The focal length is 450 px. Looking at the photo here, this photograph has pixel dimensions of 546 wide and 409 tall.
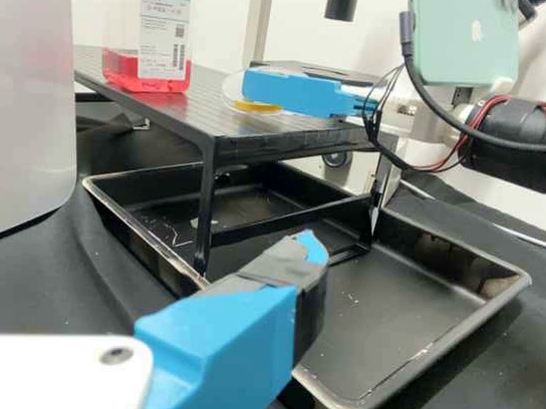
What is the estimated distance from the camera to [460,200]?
0.726 m

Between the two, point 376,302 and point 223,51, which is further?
point 223,51

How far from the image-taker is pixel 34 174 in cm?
44.0

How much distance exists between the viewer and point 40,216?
0.469 meters

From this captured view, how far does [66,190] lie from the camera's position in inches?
19.17

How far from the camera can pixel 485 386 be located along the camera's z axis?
344 mm

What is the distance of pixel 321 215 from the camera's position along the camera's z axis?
449mm

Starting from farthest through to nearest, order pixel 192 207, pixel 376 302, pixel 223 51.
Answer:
pixel 223 51 > pixel 192 207 > pixel 376 302

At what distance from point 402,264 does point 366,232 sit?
5.1cm

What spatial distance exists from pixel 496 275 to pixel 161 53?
38.6 cm

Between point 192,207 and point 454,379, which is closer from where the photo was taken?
point 454,379

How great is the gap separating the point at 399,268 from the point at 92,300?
0.308 meters

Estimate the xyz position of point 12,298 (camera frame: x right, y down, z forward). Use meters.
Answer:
(-0.204, 0.074, 0.348)

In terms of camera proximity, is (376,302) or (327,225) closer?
(376,302)

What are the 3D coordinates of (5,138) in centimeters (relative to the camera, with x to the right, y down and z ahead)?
(-24.2, -5.9, 39.8)

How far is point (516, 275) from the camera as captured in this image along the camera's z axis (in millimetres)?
438

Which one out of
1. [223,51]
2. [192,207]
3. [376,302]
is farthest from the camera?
[223,51]

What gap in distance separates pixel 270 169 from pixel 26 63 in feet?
1.110

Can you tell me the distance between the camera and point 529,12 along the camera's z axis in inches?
21.13

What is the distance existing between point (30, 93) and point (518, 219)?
2.208ft

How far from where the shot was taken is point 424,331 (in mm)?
394

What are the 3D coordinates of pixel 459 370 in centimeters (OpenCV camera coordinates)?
(14.1, 12.6, 35.6)

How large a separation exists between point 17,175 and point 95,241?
102 mm
